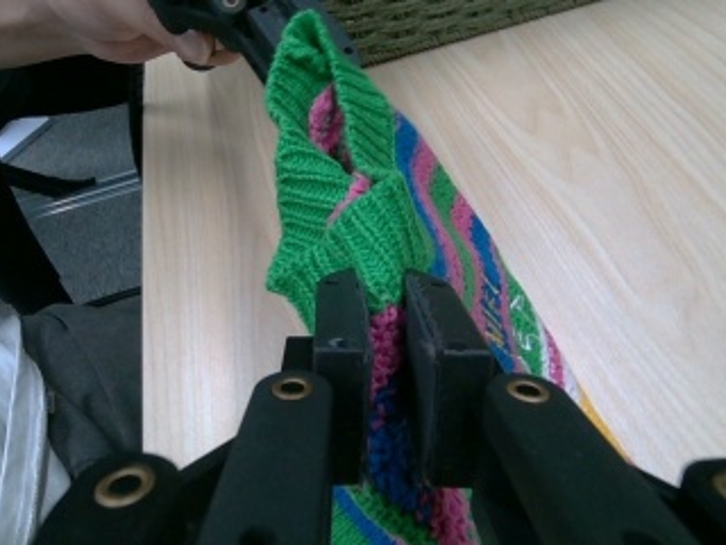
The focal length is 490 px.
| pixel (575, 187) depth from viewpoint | 10 in |
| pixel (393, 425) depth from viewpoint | 4 in |
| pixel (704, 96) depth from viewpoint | 11 in |
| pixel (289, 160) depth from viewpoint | 5 in |
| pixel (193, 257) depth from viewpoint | 11 in |
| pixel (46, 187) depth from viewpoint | 49 in |
